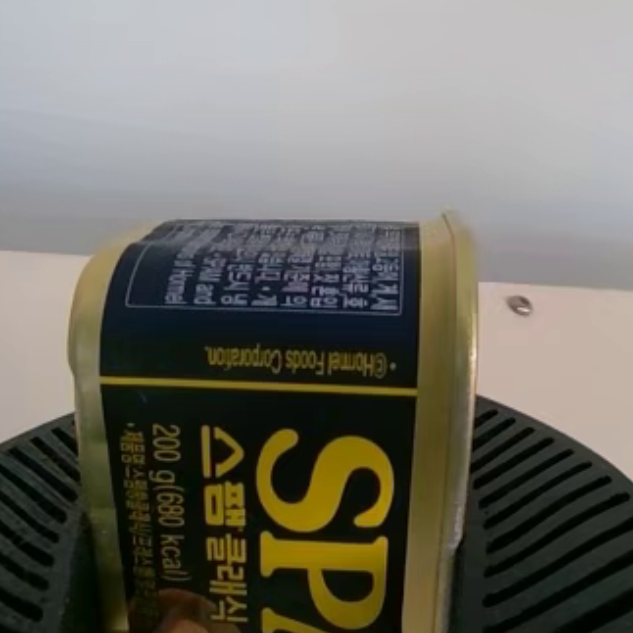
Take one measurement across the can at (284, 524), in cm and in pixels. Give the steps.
Actual span ≈ 4.6 cm
Endpoints: (93, 524), (461, 524)
Span in pixels = 461 − 93 = 368 px
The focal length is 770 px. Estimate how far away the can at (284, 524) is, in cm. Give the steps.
Depth = focal length × actual span / span in pixels = 770 × 4.6 / 368 = 9.6 cm
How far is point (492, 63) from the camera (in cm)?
34.1
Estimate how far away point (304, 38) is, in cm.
30.5
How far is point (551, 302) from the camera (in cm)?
40.4
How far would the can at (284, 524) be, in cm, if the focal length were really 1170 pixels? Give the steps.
Depth = focal length × actual span / span in pixels = 1170 × 4.6 / 368 = 14.6 cm
